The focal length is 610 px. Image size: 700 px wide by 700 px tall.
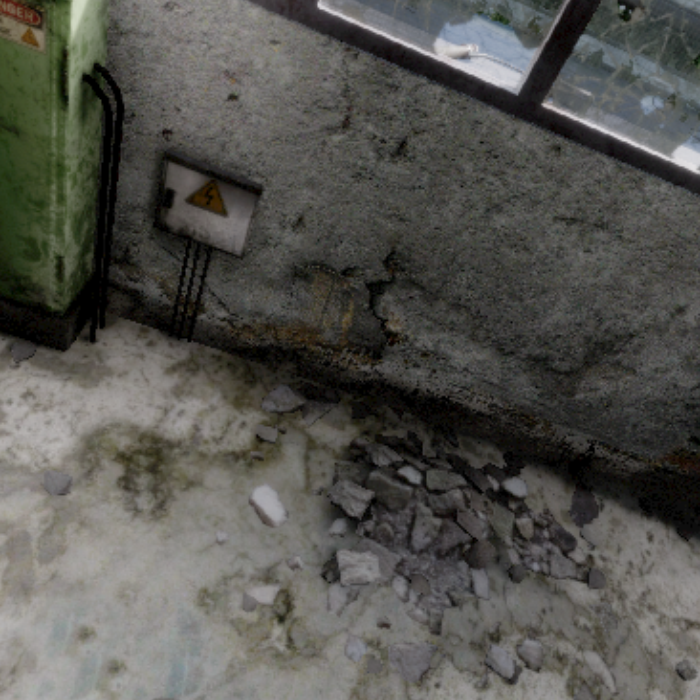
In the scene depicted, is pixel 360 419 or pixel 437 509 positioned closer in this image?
pixel 437 509

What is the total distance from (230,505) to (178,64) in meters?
2.74

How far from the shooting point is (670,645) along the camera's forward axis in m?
4.55

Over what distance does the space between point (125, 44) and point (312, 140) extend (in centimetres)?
114

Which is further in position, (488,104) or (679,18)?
(679,18)

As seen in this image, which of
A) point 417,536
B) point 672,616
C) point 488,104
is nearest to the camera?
point 488,104

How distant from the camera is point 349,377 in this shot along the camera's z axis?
198 inches

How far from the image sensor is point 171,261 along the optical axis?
442cm

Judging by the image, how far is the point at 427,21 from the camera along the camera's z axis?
13.3 m

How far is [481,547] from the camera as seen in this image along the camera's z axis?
4.44m

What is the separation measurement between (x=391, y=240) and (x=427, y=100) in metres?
0.96

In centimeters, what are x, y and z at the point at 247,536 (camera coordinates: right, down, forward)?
(-66, 121, 404)

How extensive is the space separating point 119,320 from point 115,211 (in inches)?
39.3

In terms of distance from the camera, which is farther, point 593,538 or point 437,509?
point 593,538

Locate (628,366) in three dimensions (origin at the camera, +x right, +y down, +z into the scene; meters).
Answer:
(2.09, 0.12, 4.53)

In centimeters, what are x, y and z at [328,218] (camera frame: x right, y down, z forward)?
(-14, -86, 400)

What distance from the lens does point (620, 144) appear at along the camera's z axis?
3435mm

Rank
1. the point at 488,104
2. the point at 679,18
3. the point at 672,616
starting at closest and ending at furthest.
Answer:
the point at 488,104 < the point at 672,616 < the point at 679,18

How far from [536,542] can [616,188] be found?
2.73 m

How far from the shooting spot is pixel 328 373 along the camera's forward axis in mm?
5023

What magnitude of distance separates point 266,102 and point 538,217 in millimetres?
1785

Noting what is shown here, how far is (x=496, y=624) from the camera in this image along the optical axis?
4188 millimetres

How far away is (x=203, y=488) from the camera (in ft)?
13.6
